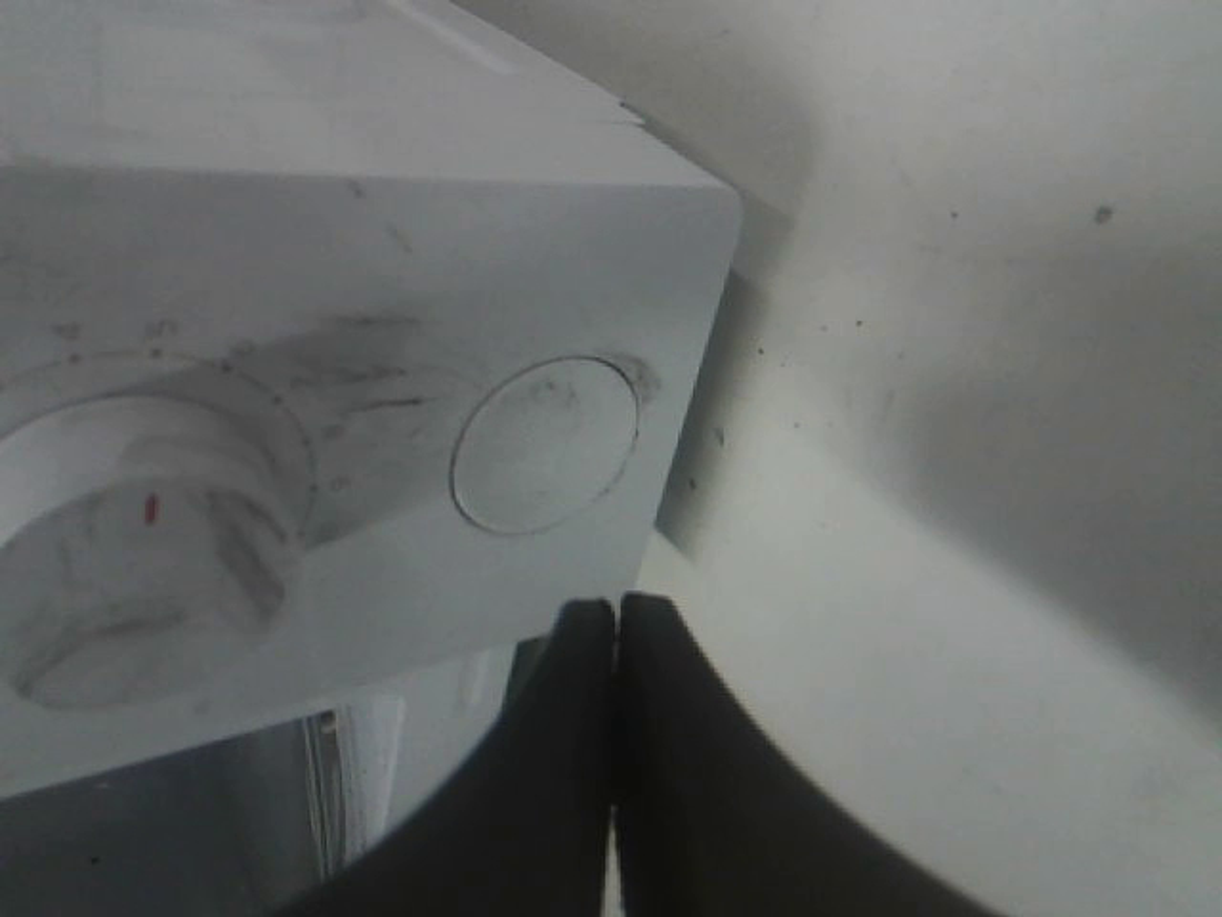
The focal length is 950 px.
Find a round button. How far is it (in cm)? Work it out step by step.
Position in the image: (545, 447)
Endpoints: (454, 499), (633, 392)
Size in pixels = sqrt((633 - 454)^2 + (499 - 392)^2) = 209 px
Real size: about 3.5 cm
Depth = focal length * real size / size in pixels = 950 * 3.5 / 209 = 15.9 cm
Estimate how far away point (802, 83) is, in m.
0.166
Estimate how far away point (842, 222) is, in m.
0.161
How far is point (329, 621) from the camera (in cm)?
15.5
